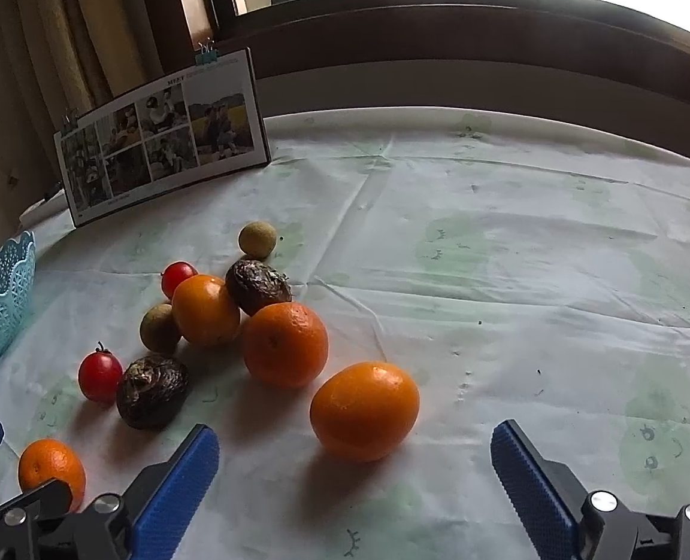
Estimate depth: point column 572, row 146. Report lengths in cm. Return JSON.
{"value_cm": 33.6}
Can you tell if point column 296, row 58 is closer to the camera than point column 641, row 157? Return JSON.
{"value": false}
Need the farther of point column 187, row 297 and point column 331, row 459 from the camera. Return JSON.
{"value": "point column 187, row 297"}
Out of point column 535, row 140 and point column 99, row 476, which is closer in? Return JSON.
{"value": "point column 99, row 476"}
